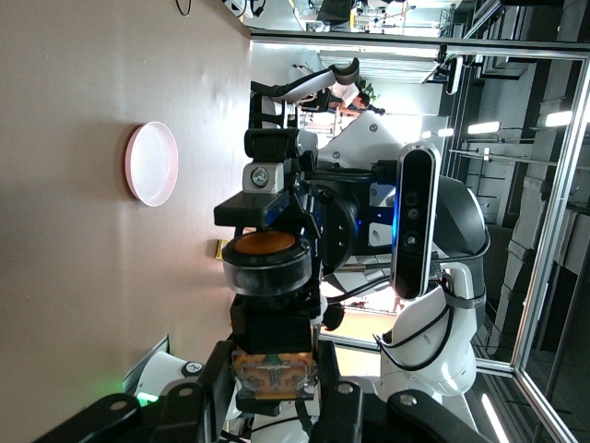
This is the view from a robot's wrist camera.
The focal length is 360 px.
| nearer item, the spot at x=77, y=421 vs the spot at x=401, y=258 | the spot at x=77, y=421 |
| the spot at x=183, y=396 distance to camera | 11.4cm |
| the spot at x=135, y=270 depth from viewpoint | 79.4cm |
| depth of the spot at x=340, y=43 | 141.8cm |
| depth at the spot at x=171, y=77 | 84.0cm |
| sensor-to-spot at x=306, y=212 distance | 17.0cm |
